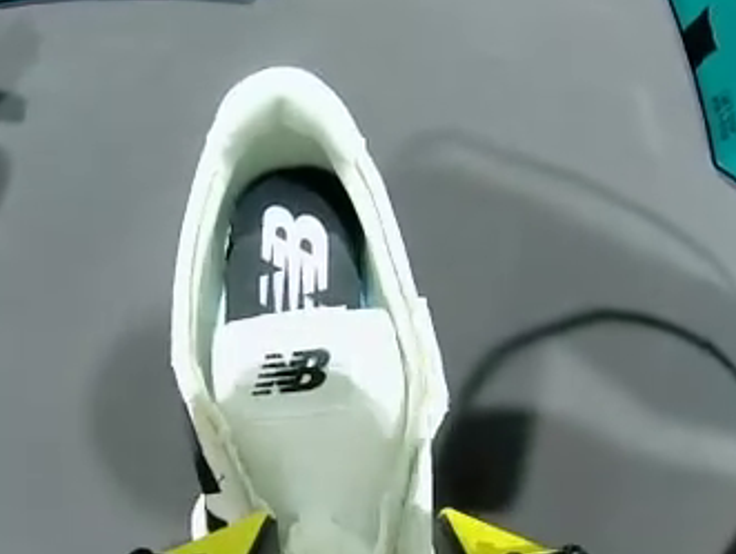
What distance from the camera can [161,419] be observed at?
21.3 centimetres

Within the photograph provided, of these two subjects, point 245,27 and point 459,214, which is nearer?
point 459,214

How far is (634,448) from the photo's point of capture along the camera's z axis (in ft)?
0.799

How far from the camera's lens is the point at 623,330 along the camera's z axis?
10.40 inches

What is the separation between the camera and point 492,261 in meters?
0.263

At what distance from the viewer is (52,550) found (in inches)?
7.12

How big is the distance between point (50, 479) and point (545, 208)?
12.97 inches

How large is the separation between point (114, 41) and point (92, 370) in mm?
235

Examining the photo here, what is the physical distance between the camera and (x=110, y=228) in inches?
9.38

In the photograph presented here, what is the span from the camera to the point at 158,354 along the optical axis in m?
0.223

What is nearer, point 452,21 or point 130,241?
point 130,241

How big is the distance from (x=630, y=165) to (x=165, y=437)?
13.78 inches

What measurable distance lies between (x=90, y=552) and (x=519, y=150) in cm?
34.8

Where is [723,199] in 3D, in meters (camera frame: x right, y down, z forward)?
(0.303, -0.079, 0.317)

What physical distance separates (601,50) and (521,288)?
0.250 metres

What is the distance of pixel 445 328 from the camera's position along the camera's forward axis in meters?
0.247

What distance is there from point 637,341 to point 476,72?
20.9cm

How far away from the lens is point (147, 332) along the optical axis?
22.5cm

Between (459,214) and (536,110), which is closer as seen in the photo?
(459,214)

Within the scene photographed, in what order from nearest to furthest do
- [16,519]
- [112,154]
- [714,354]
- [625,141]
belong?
[16,519], [112,154], [714,354], [625,141]

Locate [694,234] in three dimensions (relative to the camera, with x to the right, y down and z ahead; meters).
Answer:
(0.249, -0.042, 0.298)

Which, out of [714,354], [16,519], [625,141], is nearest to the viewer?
[16,519]

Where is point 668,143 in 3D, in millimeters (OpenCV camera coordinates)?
(244, -118, 321)
